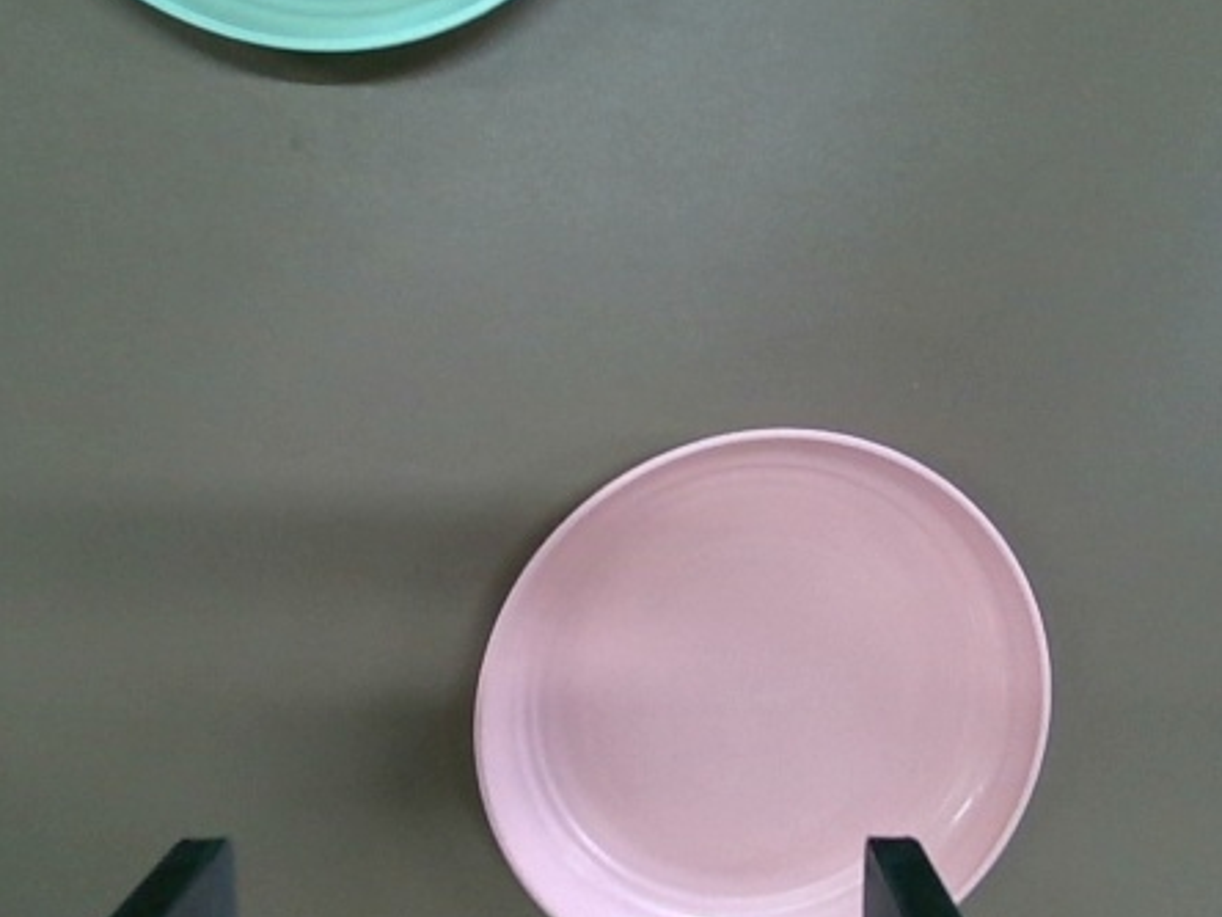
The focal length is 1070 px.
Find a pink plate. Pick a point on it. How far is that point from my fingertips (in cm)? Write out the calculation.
Where the fingertips would meet: at (552, 861), depth ≈ 16.4 cm
Pink plate: at (763, 709), depth ≈ 38.3 cm
Ahead = object depth − fingertip depth = 38.3 − 16.4 = 21.9 cm
Right of the fingertips ≈ 6.2 cm
Down from the fingertips ≈ 2.8 cm
Total distance = √(ahead² + right² + down²) = √(21.9² + 6.2² + 2.8²) = 22.9 cm
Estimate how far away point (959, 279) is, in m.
0.370
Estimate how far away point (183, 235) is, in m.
0.337
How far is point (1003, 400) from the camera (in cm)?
37.8
